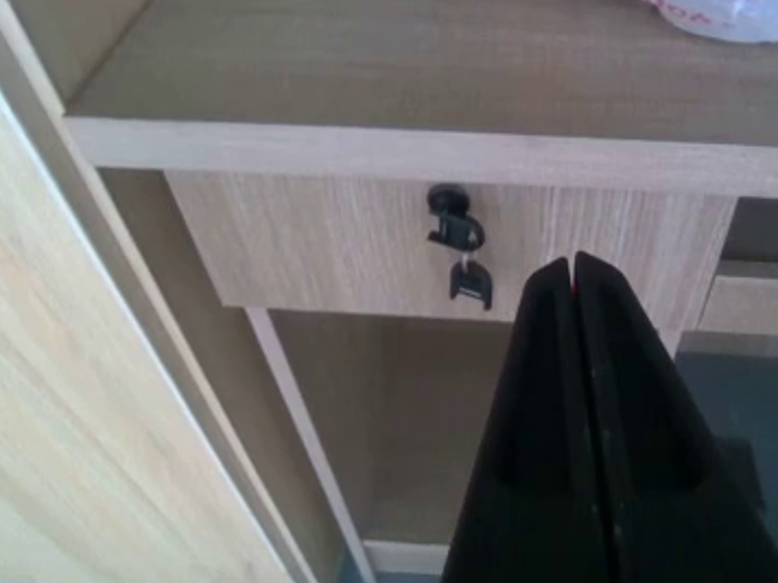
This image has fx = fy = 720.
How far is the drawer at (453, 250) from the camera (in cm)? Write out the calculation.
Actual span ≈ 29.1 cm
Endpoints: (194, 238), (716, 263)
Apparent span = √((716 − 194)² + (263 − 238)²) = 523 px
Depth = focal length × actual span / apparent span = 720 × 29.1 / 523 = 40.1 cm
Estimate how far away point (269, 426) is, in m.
0.619
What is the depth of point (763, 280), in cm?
40.8
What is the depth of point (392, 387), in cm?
100.8
